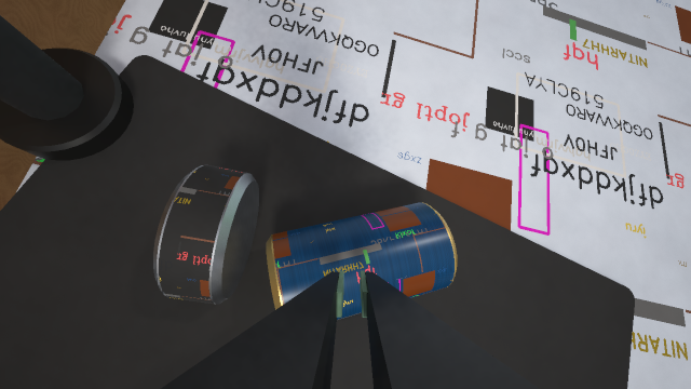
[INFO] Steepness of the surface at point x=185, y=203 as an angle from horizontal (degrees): 12
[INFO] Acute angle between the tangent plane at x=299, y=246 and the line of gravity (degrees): 55
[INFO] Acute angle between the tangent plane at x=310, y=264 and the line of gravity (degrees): 78
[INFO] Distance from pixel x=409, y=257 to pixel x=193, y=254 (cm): 12.3
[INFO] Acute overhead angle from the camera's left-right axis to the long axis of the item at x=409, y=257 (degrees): 14
